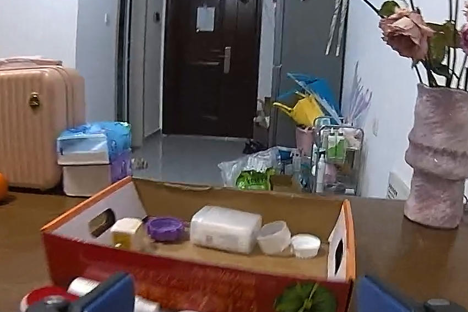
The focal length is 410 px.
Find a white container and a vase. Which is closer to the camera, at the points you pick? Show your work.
White container: at (220, 228), depth ≈ 54.0 cm
Vase: at (444, 139), depth ≈ 61.0 cm
Depths: 54.0 < 61.0
Answer: white container
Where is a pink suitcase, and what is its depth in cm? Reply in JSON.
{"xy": [12, 107], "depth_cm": 66.7}
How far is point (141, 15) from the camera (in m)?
4.064
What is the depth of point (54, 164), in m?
0.701
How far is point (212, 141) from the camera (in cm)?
492.7
